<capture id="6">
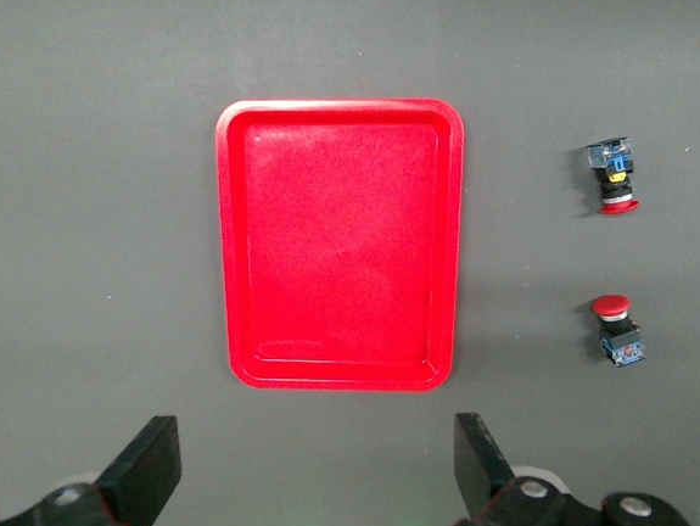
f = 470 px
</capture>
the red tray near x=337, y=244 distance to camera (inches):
21.7
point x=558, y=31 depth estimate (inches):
19.5
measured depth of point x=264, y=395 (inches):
23.6
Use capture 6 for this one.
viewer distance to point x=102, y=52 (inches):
20.5
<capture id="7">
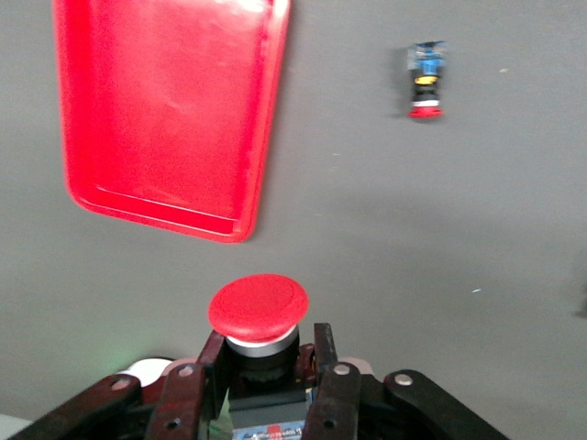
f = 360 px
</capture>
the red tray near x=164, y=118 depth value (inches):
18.1
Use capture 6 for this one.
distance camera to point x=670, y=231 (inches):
21.0
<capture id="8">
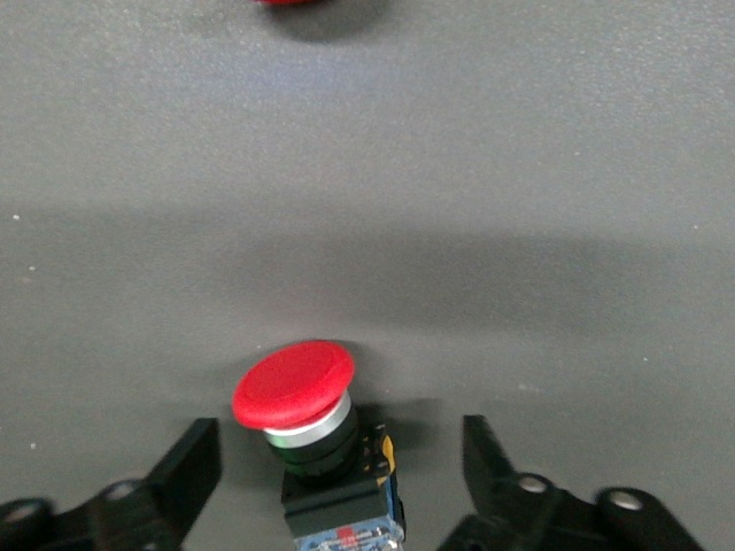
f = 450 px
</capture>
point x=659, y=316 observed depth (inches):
5.9
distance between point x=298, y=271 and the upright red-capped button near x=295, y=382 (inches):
1.4
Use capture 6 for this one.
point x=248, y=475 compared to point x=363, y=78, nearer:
point x=363, y=78
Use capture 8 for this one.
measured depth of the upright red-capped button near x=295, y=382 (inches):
5.3
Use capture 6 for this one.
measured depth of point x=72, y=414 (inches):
24.3
